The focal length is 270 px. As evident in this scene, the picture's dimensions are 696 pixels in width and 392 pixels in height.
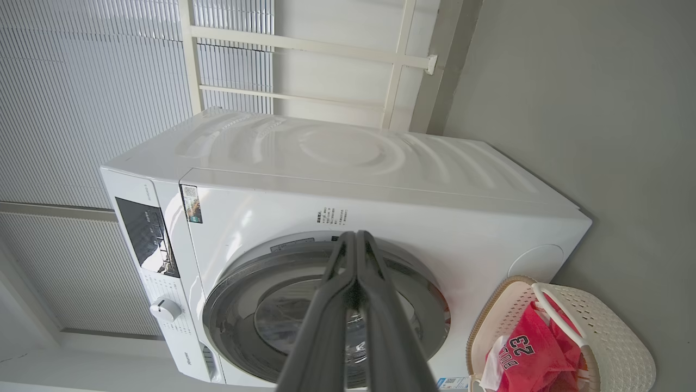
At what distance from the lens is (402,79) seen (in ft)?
4.206

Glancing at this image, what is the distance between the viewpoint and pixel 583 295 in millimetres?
435

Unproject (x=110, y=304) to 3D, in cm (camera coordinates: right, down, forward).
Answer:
(-172.6, 62.0, 190.8)

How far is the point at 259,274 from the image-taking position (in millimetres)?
449

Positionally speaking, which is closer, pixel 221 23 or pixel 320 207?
pixel 320 207

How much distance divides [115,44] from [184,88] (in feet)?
1.109

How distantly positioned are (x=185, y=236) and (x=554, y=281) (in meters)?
0.722

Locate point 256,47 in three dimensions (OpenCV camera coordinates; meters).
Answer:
(-0.404, -0.773, 1.190)

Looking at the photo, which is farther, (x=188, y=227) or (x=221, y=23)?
(x=221, y=23)

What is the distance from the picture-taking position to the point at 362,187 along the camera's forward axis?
0.450m

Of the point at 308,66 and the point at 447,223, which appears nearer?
the point at 447,223

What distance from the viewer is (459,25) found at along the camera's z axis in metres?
0.973

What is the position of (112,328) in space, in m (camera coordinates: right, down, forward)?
(-1.823, 0.852, 2.029)

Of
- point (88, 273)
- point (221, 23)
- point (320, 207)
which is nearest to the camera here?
point (320, 207)

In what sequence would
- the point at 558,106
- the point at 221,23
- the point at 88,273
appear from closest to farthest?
the point at 558,106 < the point at 221,23 < the point at 88,273

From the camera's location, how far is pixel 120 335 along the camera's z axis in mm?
2050

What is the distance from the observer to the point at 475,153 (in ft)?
2.321

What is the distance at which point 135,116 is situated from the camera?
4.350 feet

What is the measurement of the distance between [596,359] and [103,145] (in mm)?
2025

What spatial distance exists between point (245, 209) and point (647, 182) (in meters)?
0.637

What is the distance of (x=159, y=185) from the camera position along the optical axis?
398 mm

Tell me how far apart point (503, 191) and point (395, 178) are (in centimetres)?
20.9

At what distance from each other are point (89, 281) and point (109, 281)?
0.473ft
